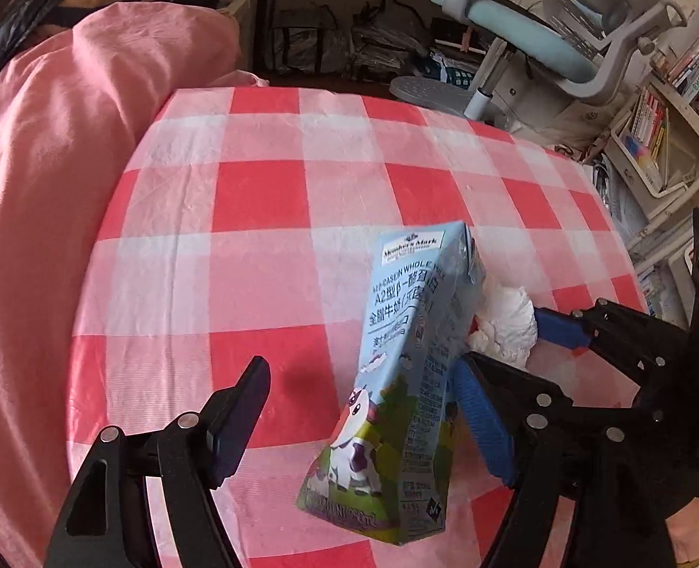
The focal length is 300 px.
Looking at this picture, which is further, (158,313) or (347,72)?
(347,72)

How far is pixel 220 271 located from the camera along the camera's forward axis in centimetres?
14.0

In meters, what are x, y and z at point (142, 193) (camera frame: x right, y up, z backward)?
(-0.127, 0.055, -0.145)

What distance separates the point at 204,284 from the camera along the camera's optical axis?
5.31 inches

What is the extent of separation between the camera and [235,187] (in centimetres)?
16.2

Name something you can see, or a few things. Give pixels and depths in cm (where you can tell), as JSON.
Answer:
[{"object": "red-and-white checked tablecloth", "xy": [264, 200], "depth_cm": 16.3}, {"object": "bookshelf", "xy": [662, 127]}, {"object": "grey-blue desk chair", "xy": [547, 39]}, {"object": "pink duvet", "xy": [60, 171]}, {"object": "tissue", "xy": [507, 321], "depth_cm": 14.4}, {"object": "light-blue milk carton", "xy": [401, 380]}]

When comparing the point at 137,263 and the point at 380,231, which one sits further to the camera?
the point at 380,231

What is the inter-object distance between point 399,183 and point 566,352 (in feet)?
0.547

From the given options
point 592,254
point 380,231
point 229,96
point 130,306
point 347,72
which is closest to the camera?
point 130,306

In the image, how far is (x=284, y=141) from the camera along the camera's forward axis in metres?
0.186

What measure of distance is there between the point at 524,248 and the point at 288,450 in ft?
0.664

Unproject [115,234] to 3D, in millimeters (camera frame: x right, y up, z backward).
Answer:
(-133, 28, -131)

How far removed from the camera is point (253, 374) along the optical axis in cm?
10.2

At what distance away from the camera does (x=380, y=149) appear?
203 mm

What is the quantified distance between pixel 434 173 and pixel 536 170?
0.467 feet

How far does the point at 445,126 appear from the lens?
240 millimetres

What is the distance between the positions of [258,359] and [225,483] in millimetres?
60

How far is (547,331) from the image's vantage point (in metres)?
0.144
